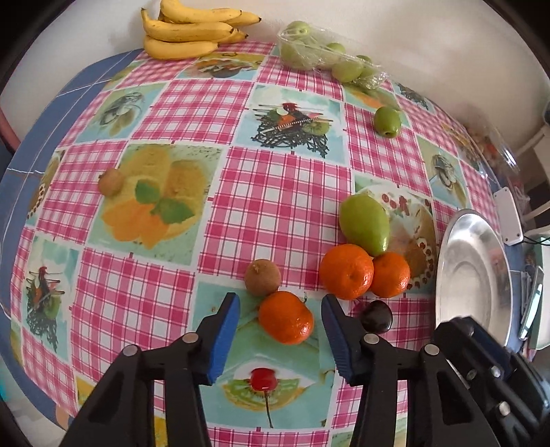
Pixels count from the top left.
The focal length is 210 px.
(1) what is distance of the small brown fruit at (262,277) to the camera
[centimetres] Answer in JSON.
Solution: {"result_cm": 13.5}
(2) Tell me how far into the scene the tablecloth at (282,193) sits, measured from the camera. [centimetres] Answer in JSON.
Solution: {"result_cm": 18.0}
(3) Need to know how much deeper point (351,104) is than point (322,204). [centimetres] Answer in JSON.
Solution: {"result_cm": 5.5}
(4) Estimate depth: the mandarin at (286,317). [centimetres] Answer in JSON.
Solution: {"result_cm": 12.0}
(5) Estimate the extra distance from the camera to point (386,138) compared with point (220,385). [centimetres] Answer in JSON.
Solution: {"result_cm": 10.4}
